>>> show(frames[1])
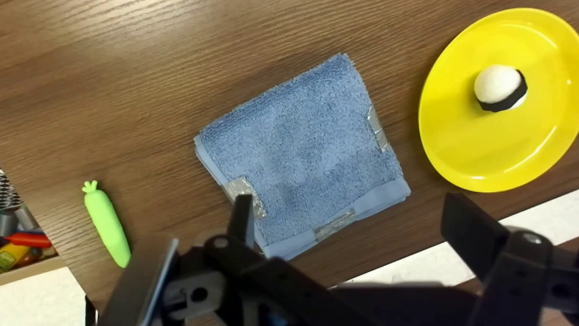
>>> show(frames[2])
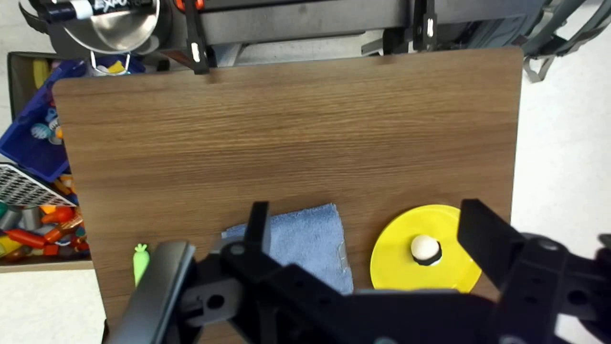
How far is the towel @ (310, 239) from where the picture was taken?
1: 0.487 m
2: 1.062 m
1
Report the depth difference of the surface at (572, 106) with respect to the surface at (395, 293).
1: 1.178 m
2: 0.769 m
1
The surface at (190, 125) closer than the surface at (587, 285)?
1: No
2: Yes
1
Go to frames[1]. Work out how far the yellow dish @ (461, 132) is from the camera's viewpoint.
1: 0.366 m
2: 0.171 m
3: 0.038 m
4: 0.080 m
1
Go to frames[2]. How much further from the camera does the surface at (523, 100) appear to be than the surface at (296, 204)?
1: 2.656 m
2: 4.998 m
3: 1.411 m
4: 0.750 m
4
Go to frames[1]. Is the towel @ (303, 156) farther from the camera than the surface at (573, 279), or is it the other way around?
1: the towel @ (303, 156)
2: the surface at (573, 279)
1
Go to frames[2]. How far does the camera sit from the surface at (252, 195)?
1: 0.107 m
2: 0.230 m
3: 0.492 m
3
